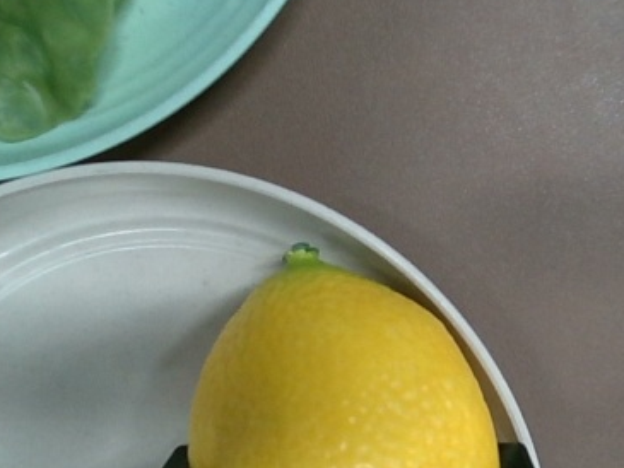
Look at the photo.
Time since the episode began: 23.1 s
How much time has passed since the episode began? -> 23.1 s
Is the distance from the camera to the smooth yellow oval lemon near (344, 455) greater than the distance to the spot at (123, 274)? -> No.
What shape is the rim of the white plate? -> Curved, like part of a circle
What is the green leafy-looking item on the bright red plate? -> The plate under the green item is not red but a pale turquoise or mint green.
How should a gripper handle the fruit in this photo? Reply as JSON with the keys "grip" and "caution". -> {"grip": "close the jaws on opposite sides of its widest part", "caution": "use moderate force so the peel is not crushed and the fruit does not roll away"}
